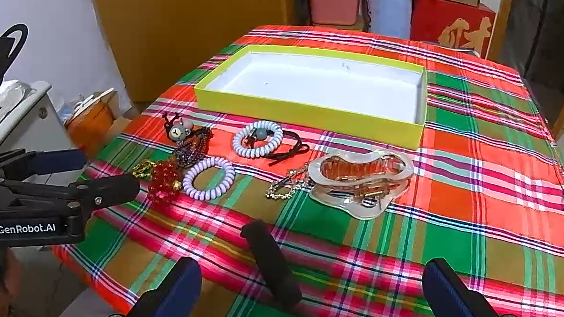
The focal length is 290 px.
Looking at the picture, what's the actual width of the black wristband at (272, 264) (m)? Something like 0.017 m.
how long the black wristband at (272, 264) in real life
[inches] It's 2.4 in long.
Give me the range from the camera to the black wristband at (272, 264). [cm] Looks like 16.1 cm.
